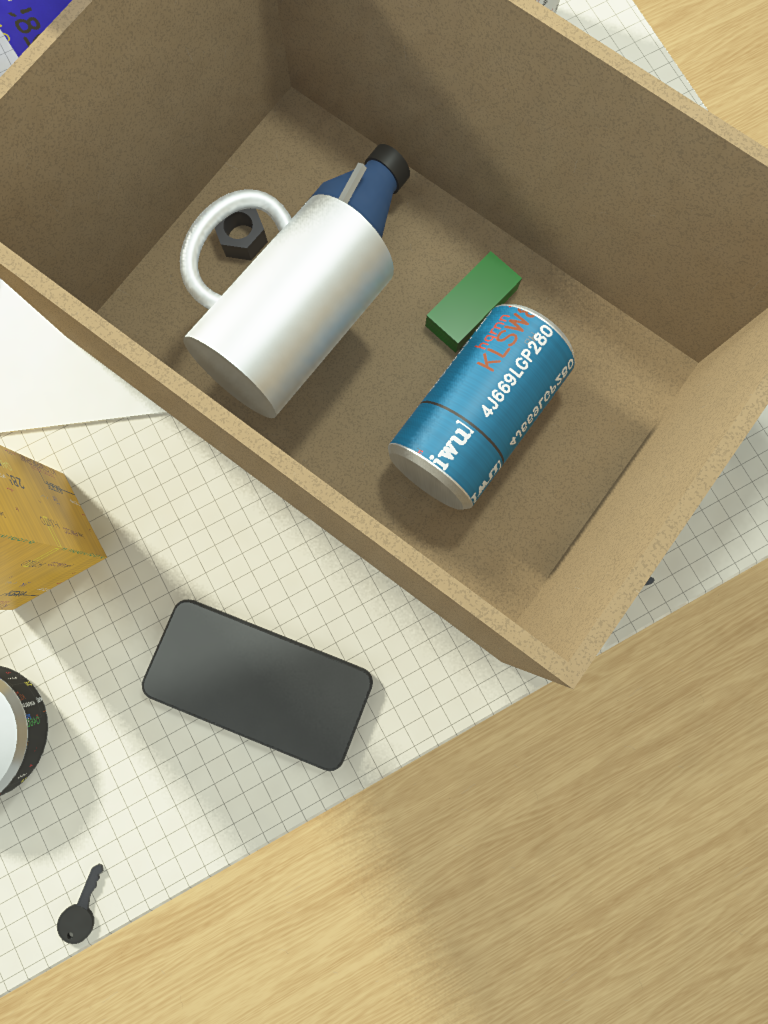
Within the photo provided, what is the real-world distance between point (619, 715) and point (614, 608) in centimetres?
84.1

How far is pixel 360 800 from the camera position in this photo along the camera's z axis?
40.03 inches

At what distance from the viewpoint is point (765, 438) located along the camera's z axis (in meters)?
0.476

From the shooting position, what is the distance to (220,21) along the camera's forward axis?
0.409 m

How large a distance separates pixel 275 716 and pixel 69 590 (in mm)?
164

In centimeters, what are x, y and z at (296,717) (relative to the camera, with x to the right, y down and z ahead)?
(-5.7, 13.3, 43.7)

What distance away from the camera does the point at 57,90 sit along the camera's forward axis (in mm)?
345

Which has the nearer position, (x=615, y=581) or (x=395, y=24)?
(x=615, y=581)

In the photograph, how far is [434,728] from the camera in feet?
1.459

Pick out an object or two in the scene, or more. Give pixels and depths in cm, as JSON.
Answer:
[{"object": "phone", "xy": [258, 684], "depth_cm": 44.1}, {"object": "block", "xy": [472, 301], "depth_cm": 46.6}]

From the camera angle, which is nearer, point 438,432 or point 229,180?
point 438,432

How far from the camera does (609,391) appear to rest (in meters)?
0.475

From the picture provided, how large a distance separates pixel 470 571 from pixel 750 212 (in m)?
0.257

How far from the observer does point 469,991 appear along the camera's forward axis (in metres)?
0.977

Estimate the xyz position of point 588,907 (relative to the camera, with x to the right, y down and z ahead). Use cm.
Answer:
(30.1, 58.1, 99.5)

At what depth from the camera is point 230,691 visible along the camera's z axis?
440mm

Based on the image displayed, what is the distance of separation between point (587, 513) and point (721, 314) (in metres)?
0.149

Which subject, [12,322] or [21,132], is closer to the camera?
[21,132]
